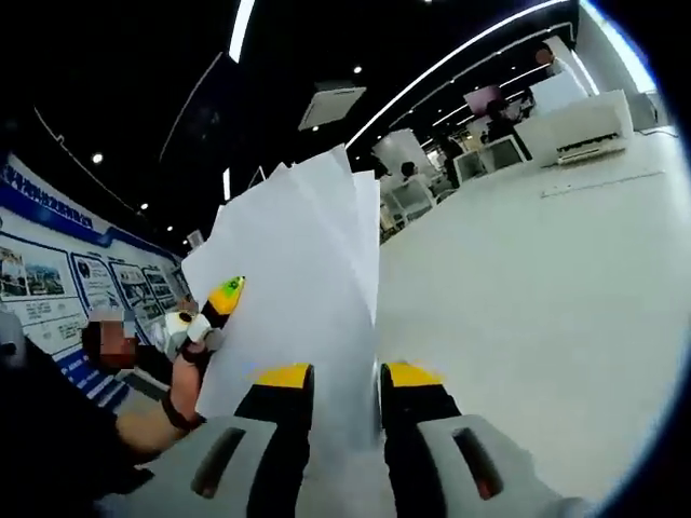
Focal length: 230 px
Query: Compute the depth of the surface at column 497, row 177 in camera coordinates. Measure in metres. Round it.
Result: 0.68
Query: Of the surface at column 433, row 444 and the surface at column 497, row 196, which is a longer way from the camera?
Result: surface at column 497, row 196
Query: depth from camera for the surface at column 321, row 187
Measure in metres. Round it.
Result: 0.22
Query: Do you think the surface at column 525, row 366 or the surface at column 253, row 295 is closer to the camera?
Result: surface at column 525, row 366
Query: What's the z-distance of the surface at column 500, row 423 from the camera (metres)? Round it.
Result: 0.07
